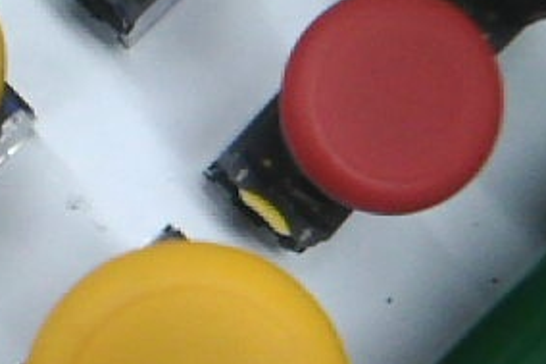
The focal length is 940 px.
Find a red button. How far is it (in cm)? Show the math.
Position in the image: (393, 78)
Edge pixels: (281, 100), (500, 100)
Size in the image = 500 - 281 = 219 px
True size ≈ 3.7 cm
Depth = focal length × true size / size in the image = 940 × 3.7 / 219 = 15.9 cm
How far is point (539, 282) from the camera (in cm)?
17.4
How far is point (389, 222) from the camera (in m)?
0.237
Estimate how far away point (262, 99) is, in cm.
23.4
